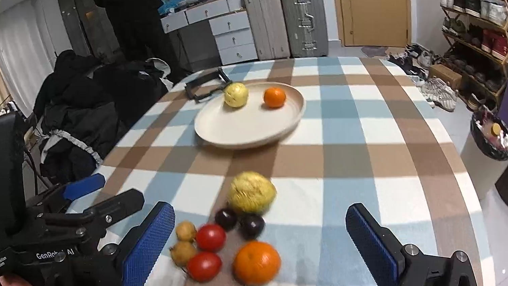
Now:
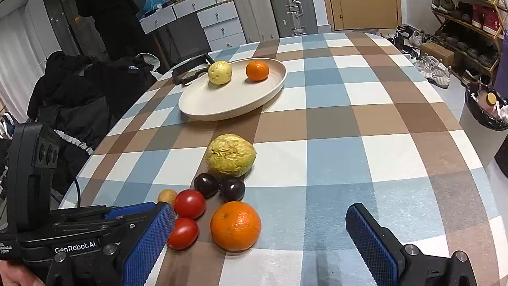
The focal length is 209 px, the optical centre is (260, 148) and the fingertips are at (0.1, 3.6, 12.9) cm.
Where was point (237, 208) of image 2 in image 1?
[260, 248]
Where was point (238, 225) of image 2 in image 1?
[261, 264]
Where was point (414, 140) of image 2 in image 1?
[422, 183]
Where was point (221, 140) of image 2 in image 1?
[244, 180]
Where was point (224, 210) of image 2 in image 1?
[248, 250]
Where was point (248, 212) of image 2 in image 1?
[270, 251]
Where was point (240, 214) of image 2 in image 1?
[263, 254]
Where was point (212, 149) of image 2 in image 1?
[235, 187]
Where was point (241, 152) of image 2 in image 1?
[264, 193]
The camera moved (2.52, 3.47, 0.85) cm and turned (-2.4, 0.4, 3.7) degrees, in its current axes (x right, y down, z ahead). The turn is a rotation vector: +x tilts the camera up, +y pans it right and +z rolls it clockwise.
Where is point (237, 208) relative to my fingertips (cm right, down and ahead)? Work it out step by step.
In image 1: (260, 248)
Lens distortion: too large to triangulate
Estimated depth: about 17.4 cm
Right of the camera: about -2.0 cm
Down from the camera: about 5.2 cm
From the fingertips = (right, down, depth) - fingertips = (-2.0, 5.2, 17.4) - (0.1, 3.6, 12.9) = (-2.1, 1.6, 4.5) cm
Between the fingers? no
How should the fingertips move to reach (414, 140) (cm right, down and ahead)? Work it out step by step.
In image 1: (422, 183)
Lens distortion: too large to triangulate
Estimated depth: about 21.3 cm
Right of the camera: about 19.7 cm
Down from the camera: about -1.0 cm
From the fingertips = (right, down, depth) - fingertips = (19.7, -1.0, 21.3) - (0.1, 3.6, 12.9) = (19.6, -4.6, 8.4) cm
Between the fingers? no
